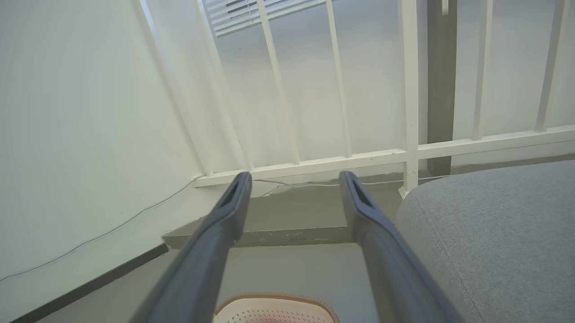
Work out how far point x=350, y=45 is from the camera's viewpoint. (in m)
0.855 m
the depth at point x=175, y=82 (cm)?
81.7 cm
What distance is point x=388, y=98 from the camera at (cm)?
90.9 cm
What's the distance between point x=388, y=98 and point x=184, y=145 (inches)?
34.0 in
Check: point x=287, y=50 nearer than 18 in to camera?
Nope
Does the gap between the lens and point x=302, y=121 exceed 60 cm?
Yep
